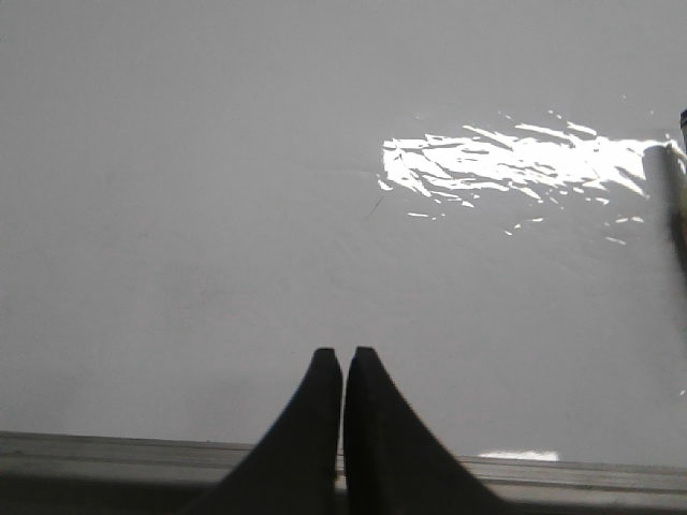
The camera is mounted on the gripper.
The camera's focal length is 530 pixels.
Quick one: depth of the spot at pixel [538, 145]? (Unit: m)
The spot at pixel [538, 145] lies at roughly 0.311 metres from the camera.
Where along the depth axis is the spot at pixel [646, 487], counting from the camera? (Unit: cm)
The spot at pixel [646, 487] appears at a camera distance of 25.4 centimetres.
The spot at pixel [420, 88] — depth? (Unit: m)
Measured from the camera, the spot at pixel [420, 88] is 0.325 metres away.
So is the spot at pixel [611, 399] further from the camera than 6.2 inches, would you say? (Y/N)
Y
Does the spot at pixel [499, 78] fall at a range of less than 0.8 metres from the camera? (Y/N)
Y
